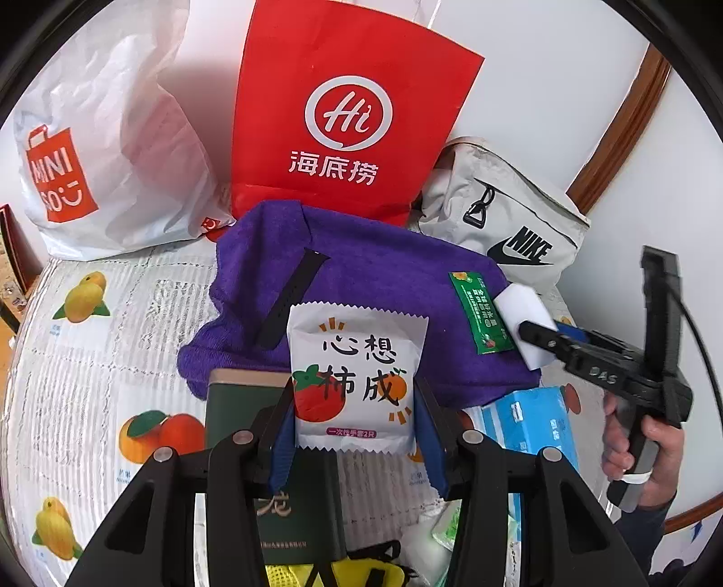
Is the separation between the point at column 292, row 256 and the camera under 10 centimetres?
No.
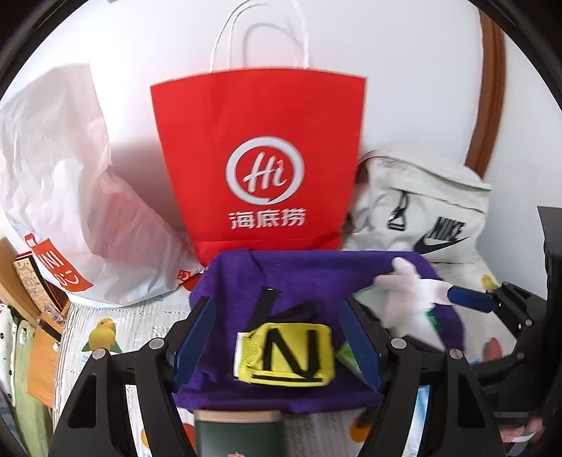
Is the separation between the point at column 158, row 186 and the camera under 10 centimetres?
No.
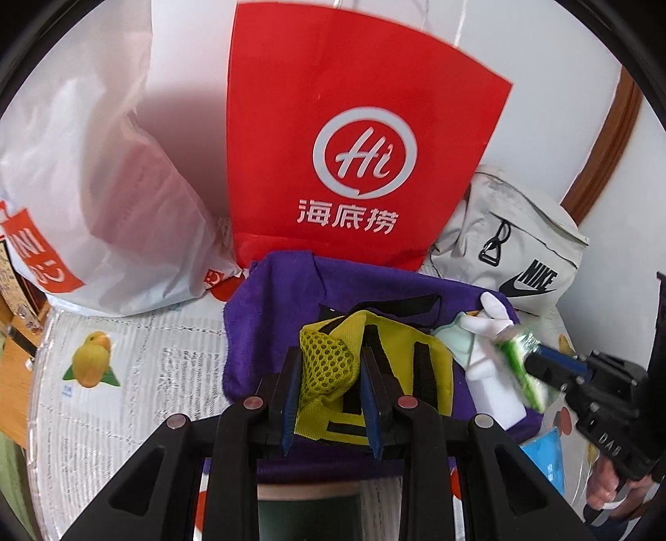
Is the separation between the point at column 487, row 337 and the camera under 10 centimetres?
No.
